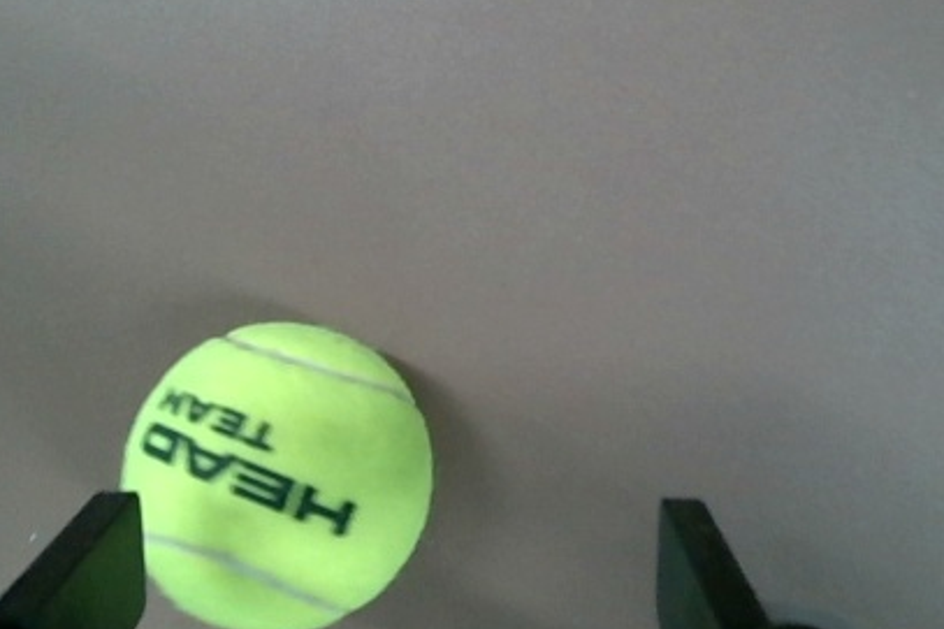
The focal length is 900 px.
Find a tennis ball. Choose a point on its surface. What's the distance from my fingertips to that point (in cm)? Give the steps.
Where the fingertips would meet: at (407, 521), depth ≈ 16.4 cm
Tennis ball: at (279, 446), depth ≈ 19.0 cm
Forward = object depth − fingertip depth = 19.0 − 16.4 = 2.6 cm
Right of the fingertips ≈ -2.9 cm
Down from the fingertips ≈ -0.6 cm
Total distance = √(forward² + right² + down²) = √(2.6² + (-2.9)² + (-0.6)²) = 3.9 cm
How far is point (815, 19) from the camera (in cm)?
22.7
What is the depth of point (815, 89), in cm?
22.7
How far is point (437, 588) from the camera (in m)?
0.232
